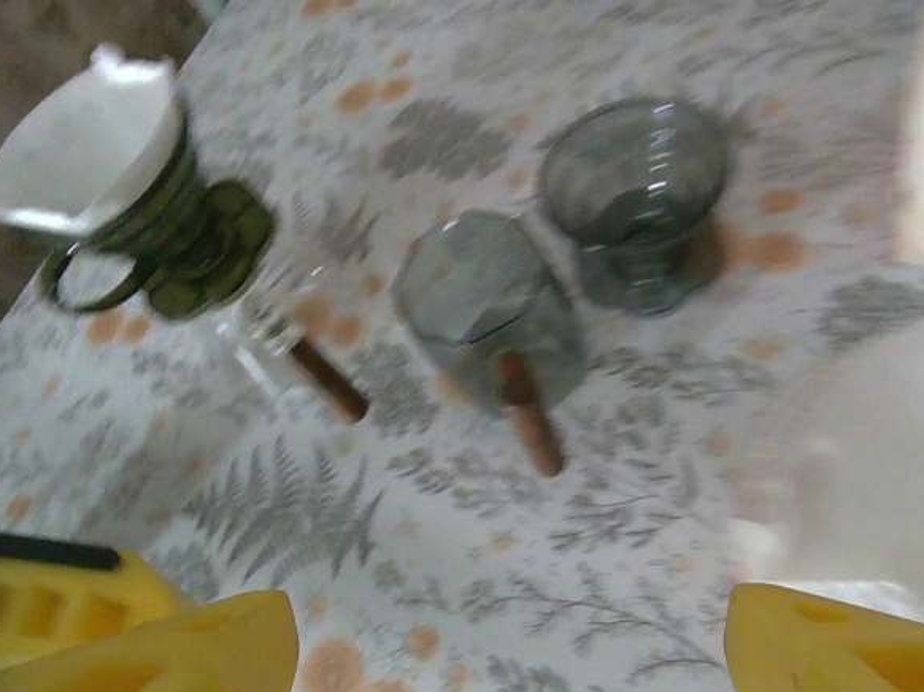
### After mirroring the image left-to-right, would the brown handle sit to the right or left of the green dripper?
left

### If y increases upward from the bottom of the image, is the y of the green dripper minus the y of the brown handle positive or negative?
positive

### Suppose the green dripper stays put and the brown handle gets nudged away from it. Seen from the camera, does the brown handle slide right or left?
right

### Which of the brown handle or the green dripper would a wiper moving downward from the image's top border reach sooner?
the green dripper

